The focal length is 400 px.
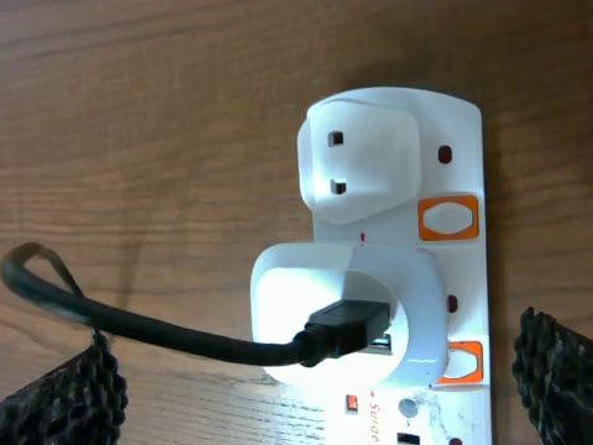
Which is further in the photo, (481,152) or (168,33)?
(168,33)

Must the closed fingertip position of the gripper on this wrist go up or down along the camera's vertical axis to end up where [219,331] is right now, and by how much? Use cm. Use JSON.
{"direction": "down", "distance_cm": 2.5}

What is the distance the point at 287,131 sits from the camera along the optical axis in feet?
0.643

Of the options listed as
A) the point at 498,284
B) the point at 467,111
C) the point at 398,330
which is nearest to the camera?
the point at 398,330

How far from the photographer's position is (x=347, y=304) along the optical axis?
0.119 m

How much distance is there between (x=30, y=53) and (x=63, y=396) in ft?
0.881

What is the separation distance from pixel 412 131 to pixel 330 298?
2.64 inches

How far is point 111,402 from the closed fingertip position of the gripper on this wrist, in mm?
46

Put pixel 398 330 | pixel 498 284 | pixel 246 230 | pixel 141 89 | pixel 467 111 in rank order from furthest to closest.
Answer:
pixel 141 89
pixel 246 230
pixel 498 284
pixel 467 111
pixel 398 330

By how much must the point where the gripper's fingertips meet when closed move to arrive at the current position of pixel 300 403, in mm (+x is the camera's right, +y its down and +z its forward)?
(1, 57, 108)

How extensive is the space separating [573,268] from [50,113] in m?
0.302

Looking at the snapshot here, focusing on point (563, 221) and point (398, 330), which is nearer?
point (398, 330)

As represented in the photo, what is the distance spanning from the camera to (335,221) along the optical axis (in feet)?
0.524

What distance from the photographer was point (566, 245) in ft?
0.509

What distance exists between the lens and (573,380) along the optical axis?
0.236ft

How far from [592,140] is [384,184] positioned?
81 millimetres

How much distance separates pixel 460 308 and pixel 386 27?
12.2 centimetres

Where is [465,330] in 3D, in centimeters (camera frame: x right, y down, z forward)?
(6.3, 4.0, 14.8)

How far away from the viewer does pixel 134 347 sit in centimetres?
24.5

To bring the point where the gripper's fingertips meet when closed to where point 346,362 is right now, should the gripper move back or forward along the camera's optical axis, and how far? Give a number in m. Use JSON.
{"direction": "forward", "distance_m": 0.037}

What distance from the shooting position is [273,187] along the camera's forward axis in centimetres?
20.1

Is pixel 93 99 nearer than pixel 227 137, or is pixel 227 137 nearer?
pixel 227 137

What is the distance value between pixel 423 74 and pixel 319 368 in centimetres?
12.6

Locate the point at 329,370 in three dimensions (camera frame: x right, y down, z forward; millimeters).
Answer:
(11, 50, 135)

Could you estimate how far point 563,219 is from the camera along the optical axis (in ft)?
0.507

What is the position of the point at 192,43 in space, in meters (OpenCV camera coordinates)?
(-0.056, -0.095, 0.214)

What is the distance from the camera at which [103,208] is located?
0.247 m
